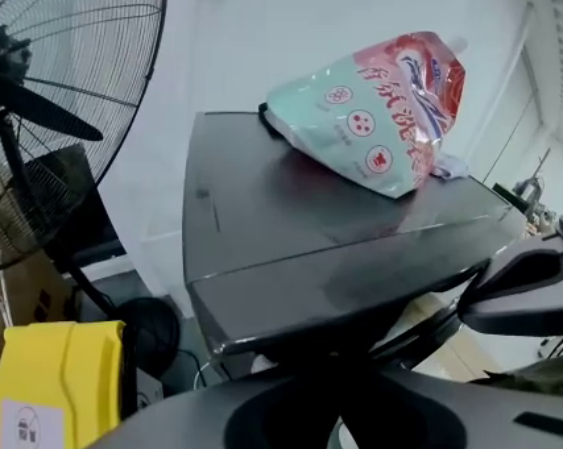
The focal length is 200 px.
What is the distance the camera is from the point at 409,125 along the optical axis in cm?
15.0

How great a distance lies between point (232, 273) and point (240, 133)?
237 millimetres

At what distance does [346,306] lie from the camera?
89 millimetres

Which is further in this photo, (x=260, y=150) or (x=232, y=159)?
(x=260, y=150)

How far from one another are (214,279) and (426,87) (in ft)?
0.996

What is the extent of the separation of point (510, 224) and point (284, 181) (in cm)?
33.5

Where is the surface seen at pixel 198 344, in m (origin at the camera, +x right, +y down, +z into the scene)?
(-0.398, 0.513, 0.794)

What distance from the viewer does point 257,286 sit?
0.082 m

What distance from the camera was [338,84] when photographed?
15.8 cm

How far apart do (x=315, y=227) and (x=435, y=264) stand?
0.087 m

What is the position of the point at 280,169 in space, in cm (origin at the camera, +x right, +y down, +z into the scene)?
(-0.2, -4.9, 18.0)

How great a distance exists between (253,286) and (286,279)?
0.015 metres

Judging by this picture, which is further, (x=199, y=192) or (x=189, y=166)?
(x=189, y=166)

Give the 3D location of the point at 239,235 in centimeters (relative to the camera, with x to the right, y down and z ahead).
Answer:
(-2.2, 0.5, 10.7)

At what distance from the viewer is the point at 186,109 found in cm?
59.6

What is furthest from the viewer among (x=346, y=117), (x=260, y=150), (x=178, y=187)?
(x=178, y=187)

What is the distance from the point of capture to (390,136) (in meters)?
0.148

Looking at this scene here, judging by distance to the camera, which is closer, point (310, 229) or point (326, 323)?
point (326, 323)

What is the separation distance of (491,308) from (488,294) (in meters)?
0.014

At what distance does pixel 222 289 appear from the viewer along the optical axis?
0.080m

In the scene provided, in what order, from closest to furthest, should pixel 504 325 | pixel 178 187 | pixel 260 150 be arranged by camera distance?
pixel 504 325 < pixel 260 150 < pixel 178 187

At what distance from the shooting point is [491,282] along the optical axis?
90 millimetres

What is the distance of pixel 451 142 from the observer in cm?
112.8
